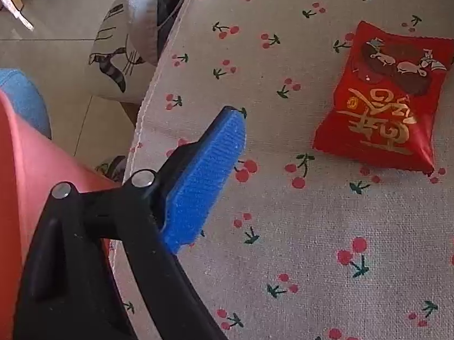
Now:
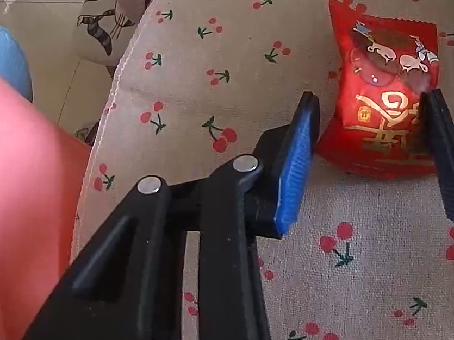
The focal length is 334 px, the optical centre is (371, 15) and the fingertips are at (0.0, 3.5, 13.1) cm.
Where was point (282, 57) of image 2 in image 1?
[293, 92]
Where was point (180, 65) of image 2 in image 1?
[199, 105]
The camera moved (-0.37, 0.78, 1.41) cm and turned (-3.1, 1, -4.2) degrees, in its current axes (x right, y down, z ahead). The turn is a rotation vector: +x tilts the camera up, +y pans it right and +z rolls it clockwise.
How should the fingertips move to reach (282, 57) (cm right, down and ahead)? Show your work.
Same point in image 1: (293, 92)
Lens distortion: too large to triangulate
Depth ~ 14.9 cm
Right of the camera = (x - centre x) * depth / focal length = (282 - 371) * 14.9 / 334 = -4.0 cm
Down from the camera = (y - centre y) * depth / focal length = (57 - 15) * 14.9 / 334 = 1.9 cm
Offset = (right, down, depth) - fingertips = (-4.0, 1.9, 14.9) - (0.0, 3.5, 13.1) = (-4.0, -1.6, 1.8) cm
Between the fingers? no
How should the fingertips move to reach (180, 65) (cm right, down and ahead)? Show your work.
Same point in image 1: (199, 105)
Lens distortion: too large to triangulate
Depth ~ 14.3 cm
Right of the camera ~ -9.4 cm
Down from the camera ~ 2.4 cm
Offset = (right, down, depth) - fingertips = (-9.4, 2.4, 14.3) - (0.0, 3.5, 13.1) = (-9.4, -1.1, 1.2) cm
Between the fingers? no
